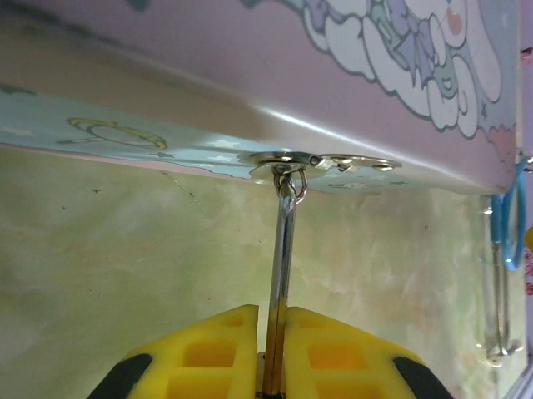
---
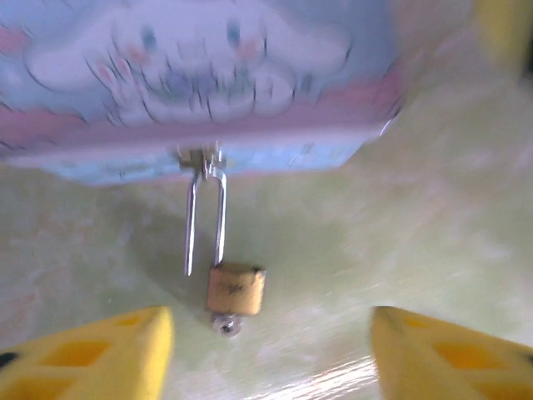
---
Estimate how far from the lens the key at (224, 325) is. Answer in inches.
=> 7.4 inches
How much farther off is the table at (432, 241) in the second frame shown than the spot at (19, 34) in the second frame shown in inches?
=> 2.6 inches
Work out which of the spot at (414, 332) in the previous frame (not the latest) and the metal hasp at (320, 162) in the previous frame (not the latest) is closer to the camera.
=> the metal hasp at (320, 162) in the previous frame (not the latest)
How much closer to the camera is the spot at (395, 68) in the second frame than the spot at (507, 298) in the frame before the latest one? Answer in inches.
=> 9.7 inches
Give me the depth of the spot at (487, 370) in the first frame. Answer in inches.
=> 13.3 inches
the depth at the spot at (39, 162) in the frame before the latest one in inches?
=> 3.3 inches
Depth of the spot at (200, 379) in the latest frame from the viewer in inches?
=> 7.2 inches
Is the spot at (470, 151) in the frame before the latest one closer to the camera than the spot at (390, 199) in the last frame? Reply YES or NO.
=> YES
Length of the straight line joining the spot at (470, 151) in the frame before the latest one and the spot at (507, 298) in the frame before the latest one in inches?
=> 15.5 inches
